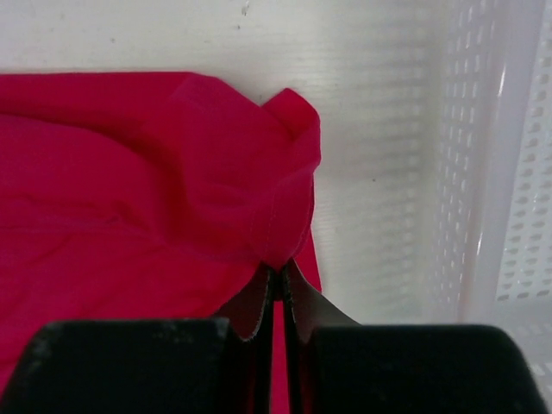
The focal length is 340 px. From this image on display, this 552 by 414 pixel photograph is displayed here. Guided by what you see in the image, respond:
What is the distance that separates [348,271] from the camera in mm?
238

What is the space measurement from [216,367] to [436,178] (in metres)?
0.22

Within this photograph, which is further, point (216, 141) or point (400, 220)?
point (400, 220)

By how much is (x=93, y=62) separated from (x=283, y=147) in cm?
11.2

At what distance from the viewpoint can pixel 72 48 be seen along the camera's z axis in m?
0.18

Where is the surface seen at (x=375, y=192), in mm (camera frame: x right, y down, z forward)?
(60, -13, 221)

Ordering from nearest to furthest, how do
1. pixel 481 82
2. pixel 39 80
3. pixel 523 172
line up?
pixel 39 80, pixel 481 82, pixel 523 172

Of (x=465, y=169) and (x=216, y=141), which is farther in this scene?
(x=465, y=169)

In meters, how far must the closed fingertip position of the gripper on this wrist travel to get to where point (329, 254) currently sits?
0.09

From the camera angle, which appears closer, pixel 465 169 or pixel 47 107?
pixel 47 107

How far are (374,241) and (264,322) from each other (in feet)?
0.55

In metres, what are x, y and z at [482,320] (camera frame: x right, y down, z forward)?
(0.153, 0.083, 0.257)

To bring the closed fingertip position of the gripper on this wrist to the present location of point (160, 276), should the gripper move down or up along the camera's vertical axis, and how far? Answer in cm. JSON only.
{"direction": "down", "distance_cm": 2.3}

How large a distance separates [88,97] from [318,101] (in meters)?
0.13

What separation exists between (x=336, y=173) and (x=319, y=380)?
0.615ft

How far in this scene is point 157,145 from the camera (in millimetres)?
190

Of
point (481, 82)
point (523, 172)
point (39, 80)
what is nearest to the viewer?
point (39, 80)

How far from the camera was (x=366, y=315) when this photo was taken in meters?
0.25

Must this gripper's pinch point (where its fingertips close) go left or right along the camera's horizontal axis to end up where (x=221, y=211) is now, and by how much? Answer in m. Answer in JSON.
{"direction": "left", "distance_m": 0.032}

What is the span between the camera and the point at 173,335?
0.03 meters

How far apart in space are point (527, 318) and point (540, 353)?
4.3 centimetres

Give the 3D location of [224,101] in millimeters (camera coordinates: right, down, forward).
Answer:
(-32, -61, 185)

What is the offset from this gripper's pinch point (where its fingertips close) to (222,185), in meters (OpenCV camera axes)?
(-0.032, -0.033, 0.039)

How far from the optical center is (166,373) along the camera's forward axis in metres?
0.03

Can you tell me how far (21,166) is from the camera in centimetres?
17.9

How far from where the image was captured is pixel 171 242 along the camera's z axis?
20.2cm

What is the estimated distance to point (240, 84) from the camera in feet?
0.63
